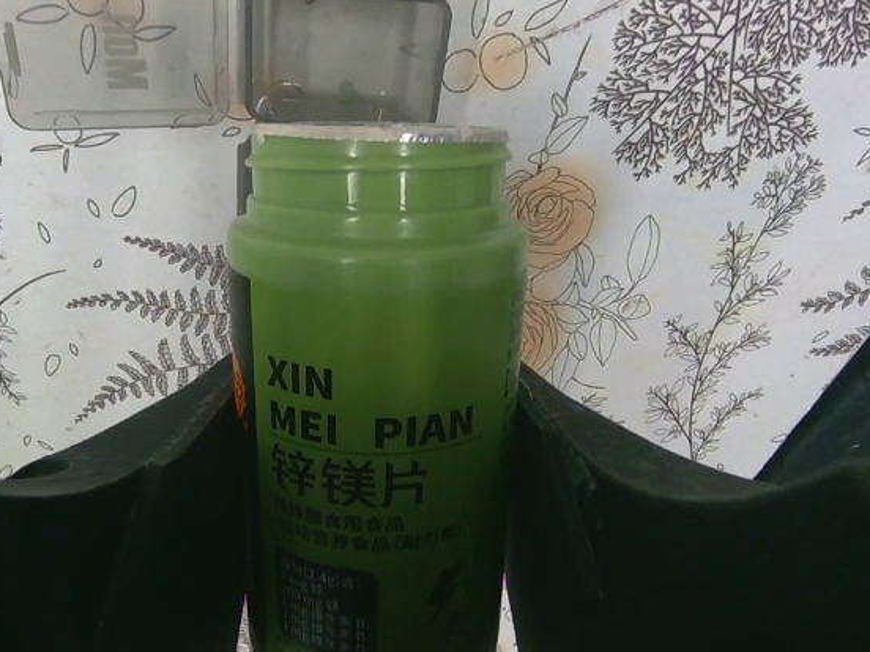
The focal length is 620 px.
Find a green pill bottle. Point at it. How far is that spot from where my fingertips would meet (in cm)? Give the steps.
Where the fingertips would meet: at (377, 354), depth: about 14.9 cm
Green pill bottle: at (375, 249), depth: about 8.2 cm
Forward = object depth - fingertip depth = 8.2 - 14.9 = -6.7 cm
Right of the fingertips: about 0.0 cm
Down from the fingertips: about -2.2 cm
Distance = sqrt(forward^2 + right^2 + down^2) = sqrt((-6.7)^2 + 0.0^2 + (-2.2)^2) = 7.1 cm
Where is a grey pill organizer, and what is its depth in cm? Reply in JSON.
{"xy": [338, 37], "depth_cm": 12.9}
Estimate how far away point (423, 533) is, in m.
0.092
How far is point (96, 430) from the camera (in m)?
0.192
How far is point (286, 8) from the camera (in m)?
0.120
